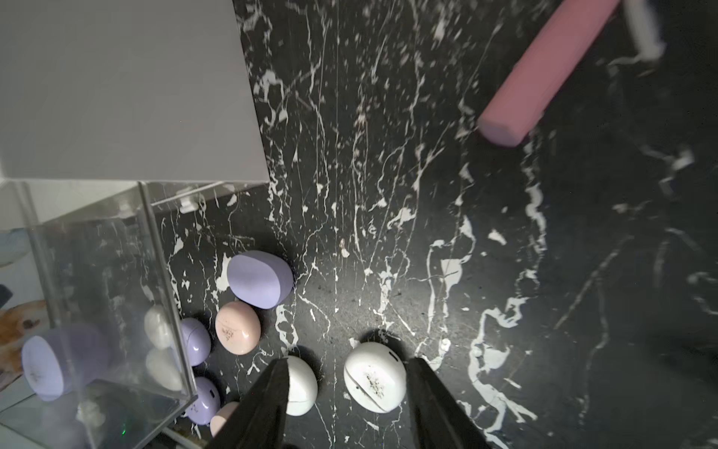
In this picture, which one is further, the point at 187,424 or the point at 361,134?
the point at 187,424

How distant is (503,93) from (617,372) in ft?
0.55

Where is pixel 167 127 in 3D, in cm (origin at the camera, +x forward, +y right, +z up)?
(14.8, -10.6, 5.5)

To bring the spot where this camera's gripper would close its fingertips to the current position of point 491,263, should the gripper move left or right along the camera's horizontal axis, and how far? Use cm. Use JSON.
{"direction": "right", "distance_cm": 9.5}

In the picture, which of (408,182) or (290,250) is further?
(290,250)

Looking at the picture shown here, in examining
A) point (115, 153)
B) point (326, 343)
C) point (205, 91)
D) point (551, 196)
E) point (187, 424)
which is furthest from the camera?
point (187, 424)

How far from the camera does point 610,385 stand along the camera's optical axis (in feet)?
0.50

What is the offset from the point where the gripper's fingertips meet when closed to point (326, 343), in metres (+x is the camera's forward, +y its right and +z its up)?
(0.133, -0.020, -0.048)

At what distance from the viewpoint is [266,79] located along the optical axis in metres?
0.21

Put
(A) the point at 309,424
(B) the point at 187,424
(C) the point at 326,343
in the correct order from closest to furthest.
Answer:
(C) the point at 326,343
(A) the point at 309,424
(B) the point at 187,424

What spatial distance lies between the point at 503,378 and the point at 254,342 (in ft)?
0.70

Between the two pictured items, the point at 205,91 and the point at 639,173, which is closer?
the point at 639,173

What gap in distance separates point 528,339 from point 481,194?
9.4cm

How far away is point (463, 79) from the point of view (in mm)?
158

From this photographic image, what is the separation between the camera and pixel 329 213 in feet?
0.68

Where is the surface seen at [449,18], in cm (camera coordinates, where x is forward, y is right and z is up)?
(15.6, 6.3, 12.1)

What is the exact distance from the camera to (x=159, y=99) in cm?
14.5

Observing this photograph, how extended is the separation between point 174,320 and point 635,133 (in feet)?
0.89

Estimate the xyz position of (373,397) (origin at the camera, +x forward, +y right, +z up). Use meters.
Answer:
(0.192, 0.020, -0.121)

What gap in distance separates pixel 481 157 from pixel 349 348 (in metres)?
0.17

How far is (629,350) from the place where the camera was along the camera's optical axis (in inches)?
5.77

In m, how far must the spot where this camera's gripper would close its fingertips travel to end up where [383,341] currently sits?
0.12

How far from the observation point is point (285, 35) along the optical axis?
200 millimetres

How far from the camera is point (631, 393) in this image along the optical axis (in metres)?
0.15

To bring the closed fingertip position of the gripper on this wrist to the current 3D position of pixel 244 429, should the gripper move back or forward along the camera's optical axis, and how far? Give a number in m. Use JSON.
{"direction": "back", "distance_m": 0.033}

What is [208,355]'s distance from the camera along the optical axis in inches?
11.29

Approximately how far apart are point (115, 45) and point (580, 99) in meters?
0.25
